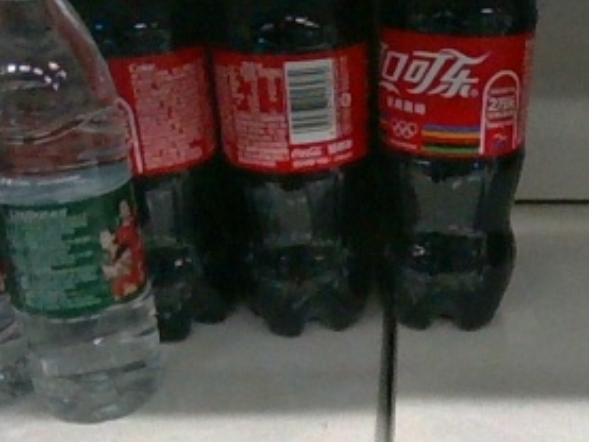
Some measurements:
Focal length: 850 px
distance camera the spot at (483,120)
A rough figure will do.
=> Somewhere near 42 centimetres.
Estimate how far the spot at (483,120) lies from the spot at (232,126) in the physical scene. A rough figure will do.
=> About 12 centimetres.
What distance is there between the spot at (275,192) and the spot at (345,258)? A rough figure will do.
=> That's roughly 6 centimetres.
